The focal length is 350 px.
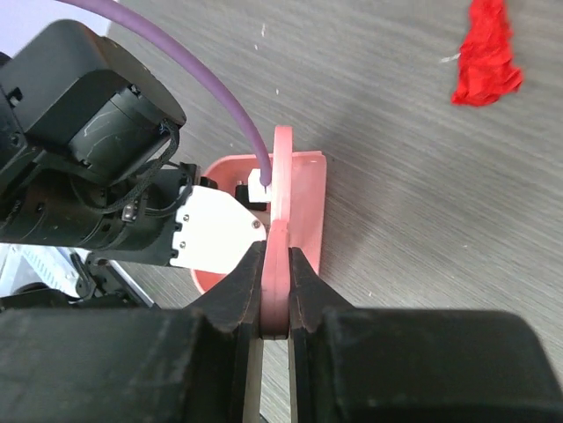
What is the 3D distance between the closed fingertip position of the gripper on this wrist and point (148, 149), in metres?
0.09

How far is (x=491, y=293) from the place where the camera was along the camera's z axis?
0.829 ft

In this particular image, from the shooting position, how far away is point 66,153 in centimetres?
16.4

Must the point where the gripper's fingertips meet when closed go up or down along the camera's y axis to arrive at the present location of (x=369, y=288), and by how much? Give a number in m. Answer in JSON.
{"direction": "down", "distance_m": 0.048}

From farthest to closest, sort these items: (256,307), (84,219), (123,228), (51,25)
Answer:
(123,228) > (84,219) > (51,25) > (256,307)

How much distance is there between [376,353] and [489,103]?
0.28m

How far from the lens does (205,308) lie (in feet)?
0.26

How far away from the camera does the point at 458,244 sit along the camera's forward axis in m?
0.26

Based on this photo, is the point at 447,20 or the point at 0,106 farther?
the point at 447,20

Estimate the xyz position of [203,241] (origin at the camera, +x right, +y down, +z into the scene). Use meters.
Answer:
(-0.055, 0.021, 0.238)

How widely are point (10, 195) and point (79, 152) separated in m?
0.04

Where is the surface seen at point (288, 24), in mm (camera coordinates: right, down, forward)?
(6, -181, 331)

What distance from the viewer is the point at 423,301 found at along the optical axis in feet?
0.90

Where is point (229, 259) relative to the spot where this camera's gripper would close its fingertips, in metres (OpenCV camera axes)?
(-0.033, 0.014, 0.079)

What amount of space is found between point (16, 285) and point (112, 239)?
49.0 cm

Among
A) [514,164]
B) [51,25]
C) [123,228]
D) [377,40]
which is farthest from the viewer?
[377,40]

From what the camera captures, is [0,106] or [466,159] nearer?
[0,106]

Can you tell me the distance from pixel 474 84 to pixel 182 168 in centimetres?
21.9

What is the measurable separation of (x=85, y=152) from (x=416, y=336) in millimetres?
178

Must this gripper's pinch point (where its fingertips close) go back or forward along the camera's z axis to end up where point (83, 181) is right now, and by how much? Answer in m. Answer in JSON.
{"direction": "forward", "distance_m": 0.042}

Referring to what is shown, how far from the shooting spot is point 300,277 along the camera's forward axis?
0.342ft

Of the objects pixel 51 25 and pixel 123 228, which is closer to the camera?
pixel 51 25

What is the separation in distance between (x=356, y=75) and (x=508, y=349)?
30.2cm

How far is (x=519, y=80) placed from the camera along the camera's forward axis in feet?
0.74

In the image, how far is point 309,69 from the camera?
0.32 meters

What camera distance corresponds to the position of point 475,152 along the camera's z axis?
0.844 feet

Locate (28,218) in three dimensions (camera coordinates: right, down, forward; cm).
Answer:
(-12.7, 0.4, 17.0)
